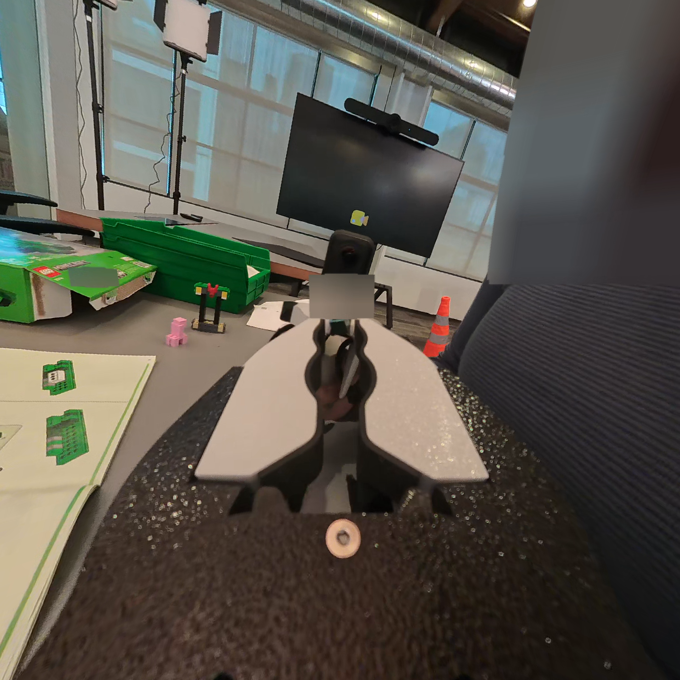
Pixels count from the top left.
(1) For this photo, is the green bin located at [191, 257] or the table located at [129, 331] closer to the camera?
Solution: the table
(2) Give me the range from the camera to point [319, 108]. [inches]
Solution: 95.0 inches
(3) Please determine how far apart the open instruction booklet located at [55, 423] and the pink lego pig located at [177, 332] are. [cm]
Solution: 19.6 centimeters
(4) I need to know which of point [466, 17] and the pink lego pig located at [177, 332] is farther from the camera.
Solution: point [466, 17]
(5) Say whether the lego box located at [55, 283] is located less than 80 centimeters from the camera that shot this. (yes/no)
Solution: yes
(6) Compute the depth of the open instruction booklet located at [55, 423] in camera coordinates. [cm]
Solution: 24.9 centimeters
